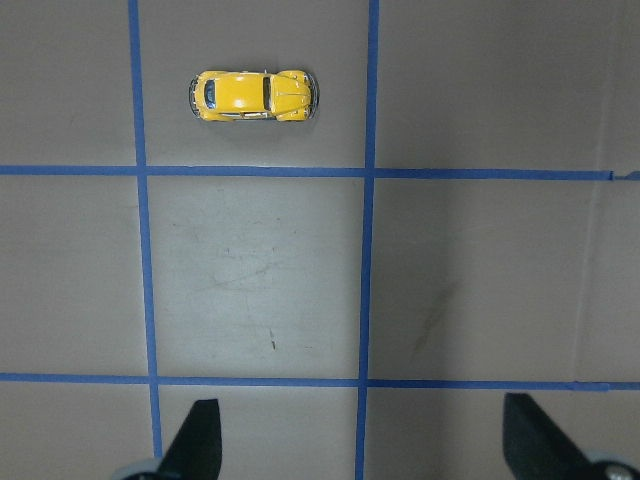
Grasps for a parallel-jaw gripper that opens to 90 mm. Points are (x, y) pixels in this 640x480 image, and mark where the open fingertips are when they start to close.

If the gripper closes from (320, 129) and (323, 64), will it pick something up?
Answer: No

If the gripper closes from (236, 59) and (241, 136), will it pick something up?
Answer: Yes

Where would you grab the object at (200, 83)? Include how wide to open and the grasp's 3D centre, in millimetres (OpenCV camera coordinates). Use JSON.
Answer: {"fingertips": [[252, 65], [255, 130]], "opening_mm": 62, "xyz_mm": [-69, -144, 466]}

